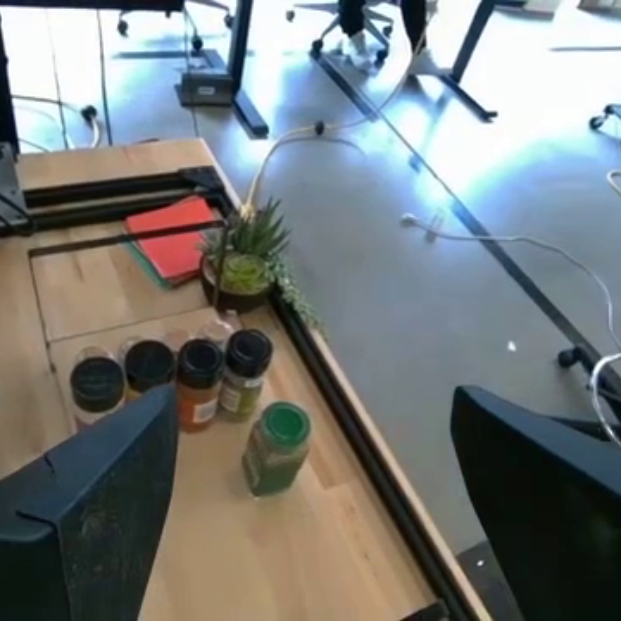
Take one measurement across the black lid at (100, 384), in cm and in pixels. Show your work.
Real size ≈ 4.2 cm
Edge pixels: (71, 384), (123, 384)
Apparent size = 123 − 71 = 52 px
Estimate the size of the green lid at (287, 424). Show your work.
Real size ≈ 4.0 cm
Edge pixels: (263, 424), (309, 424)
Apparent size = 309 − 263 = 46 px
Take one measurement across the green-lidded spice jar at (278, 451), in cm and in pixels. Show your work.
Real size ≈ 5.2 cm
Edge pixels: (249, 441), (305, 460)
Apparent size = √((305 − 249)² + (460 − 441)²) = 59 px
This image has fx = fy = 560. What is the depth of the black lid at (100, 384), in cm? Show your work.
Distance = focal length × real size / apparent size = 560 × 4.2 / 52 = 45.2 cm
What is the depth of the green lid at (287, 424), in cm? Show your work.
Distance = focal length × real size / apparent size = 560 × 4.0 / 46 = 48.7 cm
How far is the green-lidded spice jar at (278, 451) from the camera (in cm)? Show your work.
Distance = focal length × real size / apparent size = 560 × 5.2 / 59 = 49.4 cm
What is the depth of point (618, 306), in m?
2.154
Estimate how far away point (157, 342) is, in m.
0.510
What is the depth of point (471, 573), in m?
0.869
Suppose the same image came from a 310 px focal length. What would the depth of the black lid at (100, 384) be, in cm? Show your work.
Distance = focal length × real size / apparent size = 310 × 4.2 / 52 = 25.0 cm
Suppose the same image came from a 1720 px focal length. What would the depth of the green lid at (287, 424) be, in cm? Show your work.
Distance = focal length × real size / apparent size = 1720 × 4.0 / 46 = 149.6 cm
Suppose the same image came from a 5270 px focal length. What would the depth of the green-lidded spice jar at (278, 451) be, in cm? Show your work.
Distance = focal length × real size / apparent size = 5270 × 5.2 / 59 = 464.5 cm
